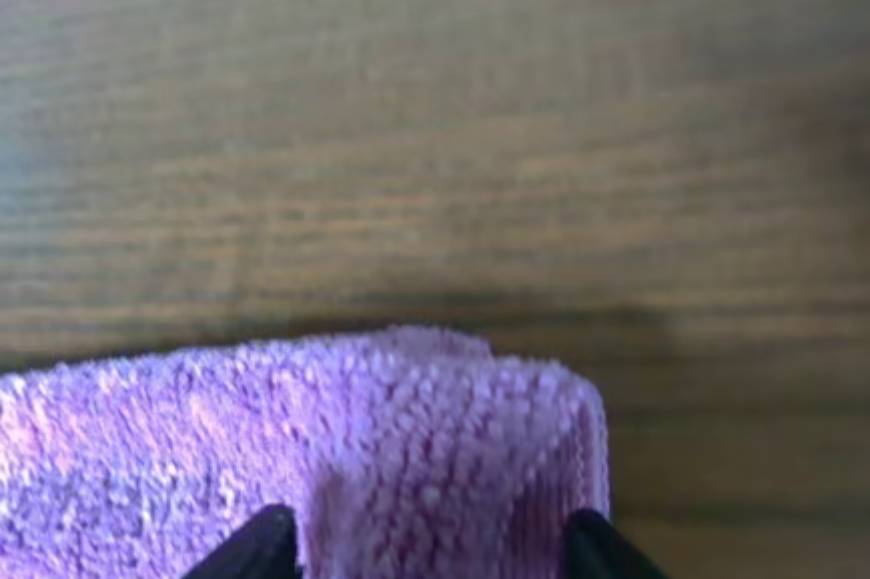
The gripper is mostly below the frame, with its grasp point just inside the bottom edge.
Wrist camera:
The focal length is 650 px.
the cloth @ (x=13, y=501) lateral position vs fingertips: 0.078 meters left
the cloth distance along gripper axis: 0.024 meters
